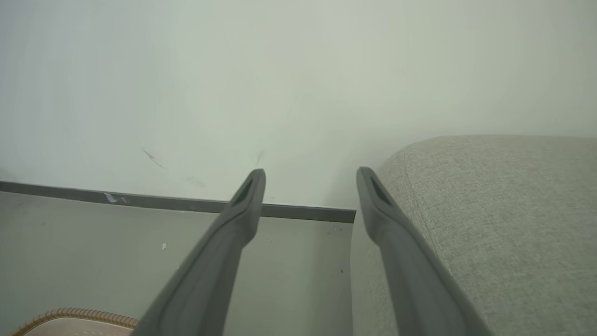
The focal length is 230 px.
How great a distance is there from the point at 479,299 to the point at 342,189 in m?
0.383

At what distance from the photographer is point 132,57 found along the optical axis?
1.253 ft

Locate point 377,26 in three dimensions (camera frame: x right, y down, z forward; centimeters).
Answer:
(10.4, -18.9, 31.0)

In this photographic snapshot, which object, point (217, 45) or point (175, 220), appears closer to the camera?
point (217, 45)

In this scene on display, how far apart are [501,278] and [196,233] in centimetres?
58.4

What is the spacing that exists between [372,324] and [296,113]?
318 mm

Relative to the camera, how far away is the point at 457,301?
0.055 metres

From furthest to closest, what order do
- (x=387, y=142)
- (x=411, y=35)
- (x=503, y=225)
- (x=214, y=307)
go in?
(x=387, y=142), (x=411, y=35), (x=503, y=225), (x=214, y=307)

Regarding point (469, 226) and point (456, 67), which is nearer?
point (469, 226)

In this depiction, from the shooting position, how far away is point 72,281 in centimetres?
47.9

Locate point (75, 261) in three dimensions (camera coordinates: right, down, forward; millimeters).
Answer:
(-523, 218, 519)

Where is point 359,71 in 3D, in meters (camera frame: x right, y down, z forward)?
(0.090, -0.144, 0.350)

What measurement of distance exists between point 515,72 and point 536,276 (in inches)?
12.68

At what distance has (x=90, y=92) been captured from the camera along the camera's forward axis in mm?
437

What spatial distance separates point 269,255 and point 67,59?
0.541m

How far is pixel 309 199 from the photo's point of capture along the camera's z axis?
545mm

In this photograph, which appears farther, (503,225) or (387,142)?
(387,142)

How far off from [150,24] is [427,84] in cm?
43.1

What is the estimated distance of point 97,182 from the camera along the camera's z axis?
614 millimetres

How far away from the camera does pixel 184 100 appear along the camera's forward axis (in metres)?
0.422

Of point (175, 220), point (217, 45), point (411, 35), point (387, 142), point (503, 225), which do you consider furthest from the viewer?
point (175, 220)

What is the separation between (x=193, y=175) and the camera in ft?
1.798

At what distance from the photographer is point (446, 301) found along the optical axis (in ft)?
0.182
